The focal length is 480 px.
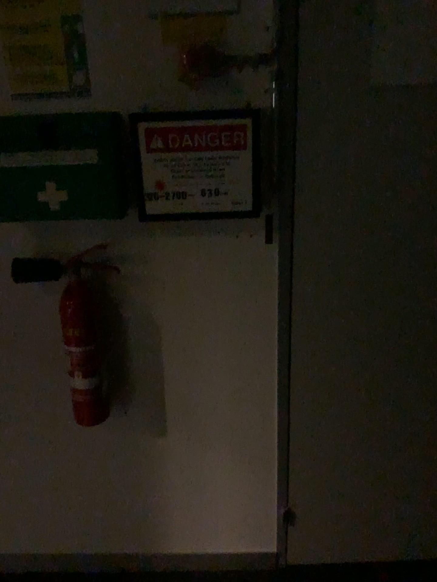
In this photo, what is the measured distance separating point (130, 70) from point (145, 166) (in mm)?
229

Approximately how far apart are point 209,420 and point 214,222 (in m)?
0.64

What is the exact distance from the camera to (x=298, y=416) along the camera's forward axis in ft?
4.92

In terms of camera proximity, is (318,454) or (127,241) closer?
(127,241)

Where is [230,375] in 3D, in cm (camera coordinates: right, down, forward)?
(4, 27, 146)

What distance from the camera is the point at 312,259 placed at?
4.33 feet

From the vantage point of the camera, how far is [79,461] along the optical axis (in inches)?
62.2

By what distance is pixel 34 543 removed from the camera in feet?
5.59

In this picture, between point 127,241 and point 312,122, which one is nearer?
point 312,122

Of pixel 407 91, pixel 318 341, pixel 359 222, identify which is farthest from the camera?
pixel 318 341

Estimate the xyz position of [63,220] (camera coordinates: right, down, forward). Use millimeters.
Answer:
(-388, -162, 1220)

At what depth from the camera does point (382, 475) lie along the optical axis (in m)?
1.59

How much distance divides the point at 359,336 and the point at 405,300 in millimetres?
163

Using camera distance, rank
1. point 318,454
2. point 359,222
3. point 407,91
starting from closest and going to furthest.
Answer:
point 407,91, point 359,222, point 318,454

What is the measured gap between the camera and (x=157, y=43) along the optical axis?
1.14 metres

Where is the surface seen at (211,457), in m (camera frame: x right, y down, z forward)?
(-0.02, 0.56, 1.57)

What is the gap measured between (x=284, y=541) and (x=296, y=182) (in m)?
1.24

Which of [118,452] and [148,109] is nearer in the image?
[148,109]

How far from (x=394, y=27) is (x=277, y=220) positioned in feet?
1.69

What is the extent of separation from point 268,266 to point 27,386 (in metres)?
0.82

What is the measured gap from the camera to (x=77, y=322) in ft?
4.23

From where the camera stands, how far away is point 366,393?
1.47 metres

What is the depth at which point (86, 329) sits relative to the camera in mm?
1298
